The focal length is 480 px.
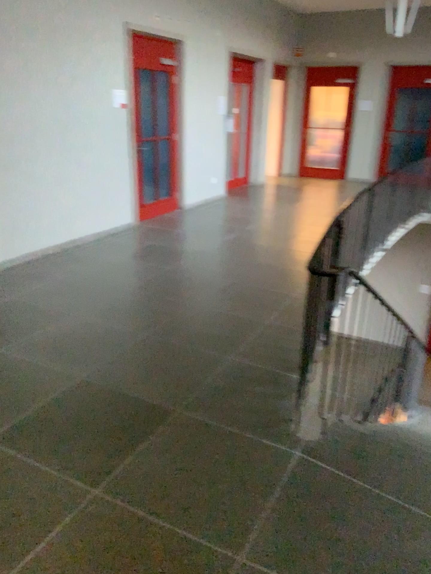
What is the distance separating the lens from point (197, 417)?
103 inches

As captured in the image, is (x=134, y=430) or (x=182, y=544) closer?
(x=182, y=544)

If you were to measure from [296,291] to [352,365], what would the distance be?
1.37 metres

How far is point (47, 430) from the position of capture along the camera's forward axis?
2461mm

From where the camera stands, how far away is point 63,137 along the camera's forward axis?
497 cm

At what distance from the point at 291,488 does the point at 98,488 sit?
848mm

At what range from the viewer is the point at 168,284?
14.6 ft

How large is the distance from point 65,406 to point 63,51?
369 cm

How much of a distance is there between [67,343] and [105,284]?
1105mm

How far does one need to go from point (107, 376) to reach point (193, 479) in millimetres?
1025

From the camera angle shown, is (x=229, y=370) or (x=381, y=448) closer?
(x=381, y=448)

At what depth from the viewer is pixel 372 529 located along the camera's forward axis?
6.36ft

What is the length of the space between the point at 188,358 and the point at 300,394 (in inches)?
32.2

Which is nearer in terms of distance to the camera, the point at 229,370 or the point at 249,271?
the point at 229,370

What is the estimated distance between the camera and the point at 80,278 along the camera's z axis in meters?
4.50

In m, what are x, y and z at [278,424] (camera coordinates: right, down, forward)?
(0.34, 0.76, 2.56)

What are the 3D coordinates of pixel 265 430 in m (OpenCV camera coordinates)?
(0.26, 0.78, 2.51)

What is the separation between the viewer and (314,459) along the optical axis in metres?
2.31

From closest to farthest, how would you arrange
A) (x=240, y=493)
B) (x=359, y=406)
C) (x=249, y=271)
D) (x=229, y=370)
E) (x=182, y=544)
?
(x=182, y=544)
(x=240, y=493)
(x=359, y=406)
(x=229, y=370)
(x=249, y=271)

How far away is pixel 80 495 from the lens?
2.06m

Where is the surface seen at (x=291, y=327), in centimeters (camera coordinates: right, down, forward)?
(59, 36, 365)

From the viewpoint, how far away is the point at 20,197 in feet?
15.4

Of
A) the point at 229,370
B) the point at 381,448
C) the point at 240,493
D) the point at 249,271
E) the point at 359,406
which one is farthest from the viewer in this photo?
the point at 249,271
